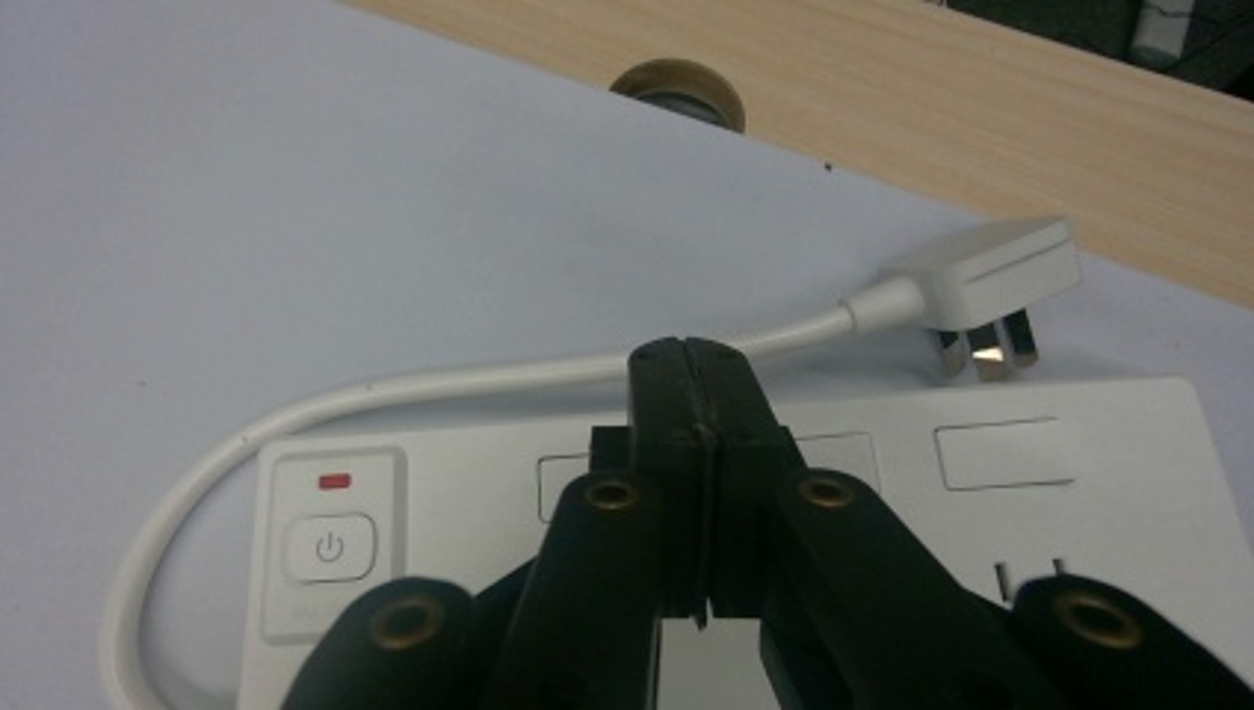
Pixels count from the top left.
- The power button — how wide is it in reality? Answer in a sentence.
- I'd say 0.5 inches.
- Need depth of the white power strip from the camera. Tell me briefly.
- Around 5.4 inches.
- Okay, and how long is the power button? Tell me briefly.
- About 0.7 inches, I think.
